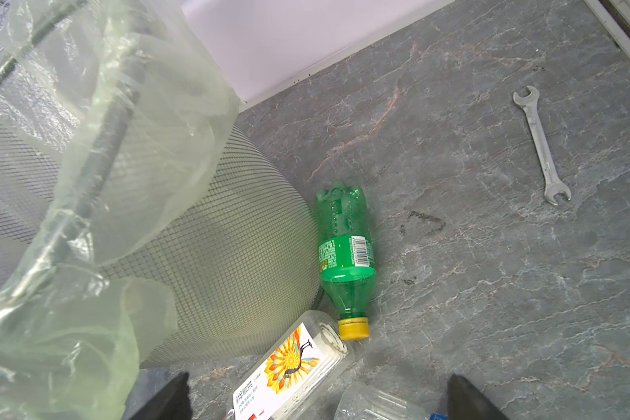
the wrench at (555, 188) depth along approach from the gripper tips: 212 mm
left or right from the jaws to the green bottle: right
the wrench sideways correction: right by 237 mm
